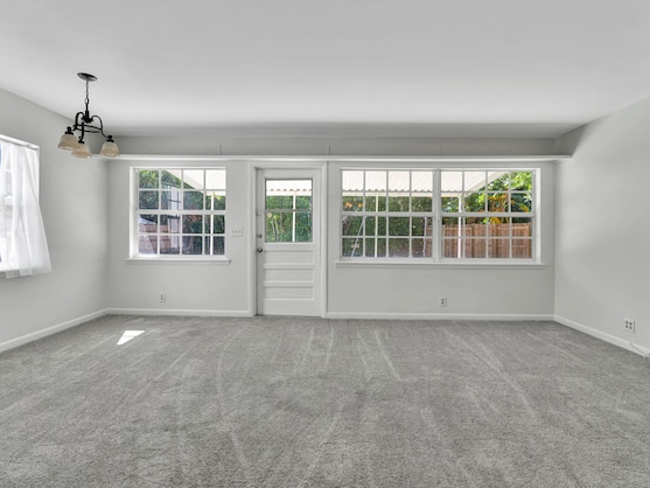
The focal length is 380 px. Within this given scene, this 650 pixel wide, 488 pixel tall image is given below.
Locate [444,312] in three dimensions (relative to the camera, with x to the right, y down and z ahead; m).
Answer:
(1.65, 0.94, 5.22)

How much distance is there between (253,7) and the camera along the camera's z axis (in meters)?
2.31

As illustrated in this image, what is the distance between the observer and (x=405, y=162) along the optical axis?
5.29 metres

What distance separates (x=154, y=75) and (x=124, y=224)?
9.06ft

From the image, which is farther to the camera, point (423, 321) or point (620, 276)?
point (423, 321)

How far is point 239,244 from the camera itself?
537 centimetres

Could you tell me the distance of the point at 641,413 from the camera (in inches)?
95.4

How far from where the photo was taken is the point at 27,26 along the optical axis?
2551 millimetres

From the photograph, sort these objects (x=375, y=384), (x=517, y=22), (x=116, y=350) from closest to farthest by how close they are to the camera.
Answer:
(x=517, y=22) → (x=375, y=384) → (x=116, y=350)

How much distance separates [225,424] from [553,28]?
3.28 metres

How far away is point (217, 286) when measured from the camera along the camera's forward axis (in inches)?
212

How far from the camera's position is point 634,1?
7.15 ft

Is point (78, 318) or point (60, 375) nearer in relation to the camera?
point (60, 375)

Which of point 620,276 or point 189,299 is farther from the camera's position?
point 189,299

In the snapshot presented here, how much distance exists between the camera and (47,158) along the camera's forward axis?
4.30m

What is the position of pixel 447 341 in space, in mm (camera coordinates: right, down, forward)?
(1338, 1062, 4120)

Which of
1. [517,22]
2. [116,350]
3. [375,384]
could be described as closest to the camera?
[517,22]

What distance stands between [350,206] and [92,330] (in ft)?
11.7

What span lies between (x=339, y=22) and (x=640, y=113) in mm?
3286

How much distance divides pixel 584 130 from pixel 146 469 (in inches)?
215

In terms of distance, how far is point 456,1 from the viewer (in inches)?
87.7

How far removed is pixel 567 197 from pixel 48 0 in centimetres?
551

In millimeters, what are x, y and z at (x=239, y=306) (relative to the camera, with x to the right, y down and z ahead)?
(-1193, 877, 5352)
